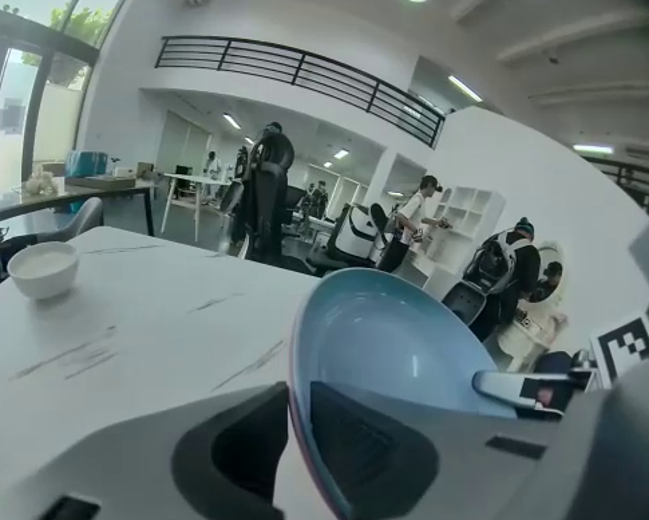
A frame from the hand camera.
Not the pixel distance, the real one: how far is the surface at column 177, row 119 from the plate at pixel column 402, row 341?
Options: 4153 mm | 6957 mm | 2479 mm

6957 mm

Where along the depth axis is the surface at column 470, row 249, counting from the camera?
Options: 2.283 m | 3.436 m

2.283 m

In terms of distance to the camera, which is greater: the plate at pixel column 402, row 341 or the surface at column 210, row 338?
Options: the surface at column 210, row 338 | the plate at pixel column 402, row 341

the surface at column 210, row 338

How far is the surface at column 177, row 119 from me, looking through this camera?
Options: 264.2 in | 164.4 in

164.4 in

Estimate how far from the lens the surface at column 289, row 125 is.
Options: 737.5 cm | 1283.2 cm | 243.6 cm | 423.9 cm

423.9 cm

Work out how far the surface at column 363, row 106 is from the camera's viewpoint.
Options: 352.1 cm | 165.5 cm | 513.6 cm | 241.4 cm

352.1 cm

